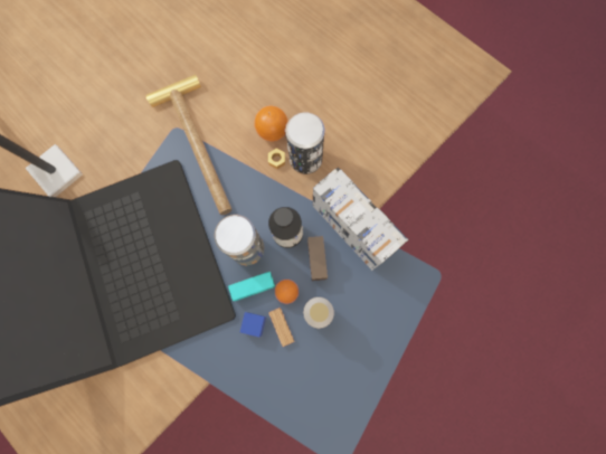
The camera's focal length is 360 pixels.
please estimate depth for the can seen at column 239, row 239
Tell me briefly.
Somewhere near 57 cm.
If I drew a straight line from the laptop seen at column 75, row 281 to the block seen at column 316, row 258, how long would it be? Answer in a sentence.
It's about 43 cm.
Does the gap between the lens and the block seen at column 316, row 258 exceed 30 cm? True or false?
True
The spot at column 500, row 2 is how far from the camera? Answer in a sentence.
It's 173 cm away.
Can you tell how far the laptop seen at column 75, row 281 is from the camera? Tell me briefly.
Maybe 63 cm.
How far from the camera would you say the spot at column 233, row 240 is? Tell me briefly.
57 cm from the camera.
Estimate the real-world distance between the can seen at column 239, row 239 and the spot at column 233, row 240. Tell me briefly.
1 cm
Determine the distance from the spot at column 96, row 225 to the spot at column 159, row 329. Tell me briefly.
About 24 cm apart.
